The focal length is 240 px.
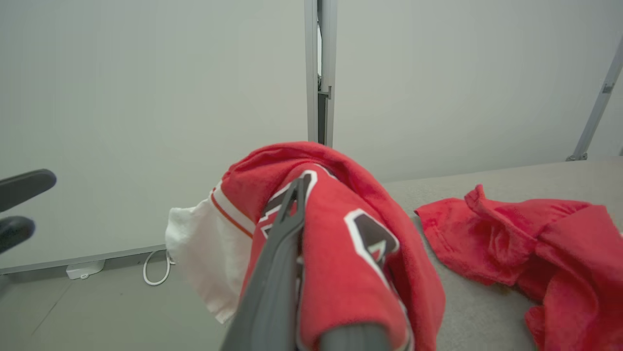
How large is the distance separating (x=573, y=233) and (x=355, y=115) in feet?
1.845

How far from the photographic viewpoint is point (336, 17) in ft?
1.835

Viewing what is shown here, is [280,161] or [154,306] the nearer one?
[280,161]

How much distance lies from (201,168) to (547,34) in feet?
3.692

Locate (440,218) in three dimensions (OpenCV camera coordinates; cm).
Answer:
(17.0, 5.8, 30.7)

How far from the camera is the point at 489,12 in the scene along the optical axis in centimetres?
63.3

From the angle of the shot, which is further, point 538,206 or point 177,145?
point 177,145

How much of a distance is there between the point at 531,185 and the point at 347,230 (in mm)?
508

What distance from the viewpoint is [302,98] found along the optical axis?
627 mm

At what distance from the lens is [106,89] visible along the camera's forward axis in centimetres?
51.4

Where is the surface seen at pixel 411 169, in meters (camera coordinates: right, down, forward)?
(0.349, -0.017, 0.817)

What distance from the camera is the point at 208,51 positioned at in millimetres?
531

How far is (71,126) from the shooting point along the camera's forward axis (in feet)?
1.726

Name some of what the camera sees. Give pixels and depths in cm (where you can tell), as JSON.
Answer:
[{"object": "jersey", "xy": [350, 234], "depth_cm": 6.3}, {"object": "seat", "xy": [486, 185]}]

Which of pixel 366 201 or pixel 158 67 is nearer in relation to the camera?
pixel 366 201

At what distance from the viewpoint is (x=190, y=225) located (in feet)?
0.507

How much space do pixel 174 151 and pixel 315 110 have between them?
15.01 inches

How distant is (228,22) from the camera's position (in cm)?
51.7
